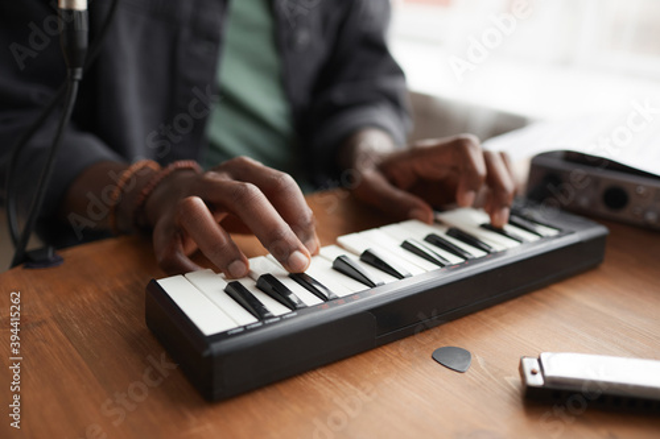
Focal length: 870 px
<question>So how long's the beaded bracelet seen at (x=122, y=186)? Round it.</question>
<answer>I make the beaded bracelet seen at (x=122, y=186) about 7 centimeters.</answer>
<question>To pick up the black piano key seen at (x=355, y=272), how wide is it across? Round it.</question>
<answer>Close to 1 centimeter.</answer>
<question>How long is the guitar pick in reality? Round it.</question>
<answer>3 centimeters.</answer>
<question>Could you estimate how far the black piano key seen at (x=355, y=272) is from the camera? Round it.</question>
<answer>Somewhere near 64 centimeters.</answer>
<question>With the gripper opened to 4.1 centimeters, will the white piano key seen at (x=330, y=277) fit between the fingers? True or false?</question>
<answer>true</answer>
